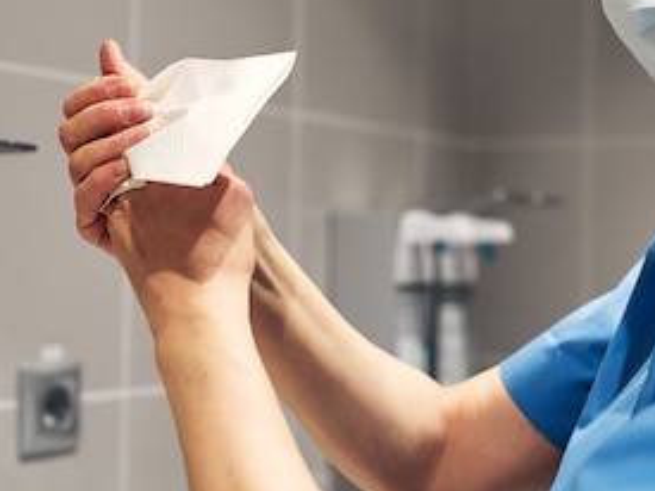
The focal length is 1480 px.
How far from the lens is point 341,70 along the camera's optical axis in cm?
234

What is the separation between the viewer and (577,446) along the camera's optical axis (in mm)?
1029

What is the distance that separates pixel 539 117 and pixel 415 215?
55cm

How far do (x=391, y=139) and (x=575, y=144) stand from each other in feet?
1.37

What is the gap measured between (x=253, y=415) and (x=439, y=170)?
1.82 m

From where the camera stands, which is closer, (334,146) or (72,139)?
(72,139)

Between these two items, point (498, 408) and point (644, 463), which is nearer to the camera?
point (644, 463)

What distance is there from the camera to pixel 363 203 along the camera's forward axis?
2.40 m

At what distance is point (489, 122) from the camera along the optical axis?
2800 millimetres

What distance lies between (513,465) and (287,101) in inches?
40.9

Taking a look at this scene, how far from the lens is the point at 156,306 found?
38.0 inches

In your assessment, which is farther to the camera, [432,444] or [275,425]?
[432,444]

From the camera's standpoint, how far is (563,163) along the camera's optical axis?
2745 millimetres

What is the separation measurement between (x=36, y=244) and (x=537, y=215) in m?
1.27

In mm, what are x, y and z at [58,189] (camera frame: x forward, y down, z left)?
(1753, -66, 317)

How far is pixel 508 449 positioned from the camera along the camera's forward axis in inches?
48.2

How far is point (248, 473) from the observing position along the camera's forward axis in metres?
0.87

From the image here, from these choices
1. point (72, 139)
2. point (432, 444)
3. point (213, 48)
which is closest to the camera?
point (72, 139)

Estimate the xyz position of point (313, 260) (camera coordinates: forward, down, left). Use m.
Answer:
(2.26, 0.02, 0.02)

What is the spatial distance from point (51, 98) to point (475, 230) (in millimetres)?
835

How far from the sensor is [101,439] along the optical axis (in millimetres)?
1839

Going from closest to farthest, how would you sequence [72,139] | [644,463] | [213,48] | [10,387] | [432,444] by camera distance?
[644,463]
[72,139]
[432,444]
[10,387]
[213,48]

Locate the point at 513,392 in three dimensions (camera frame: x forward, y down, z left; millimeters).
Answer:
(1230, 120, -153)
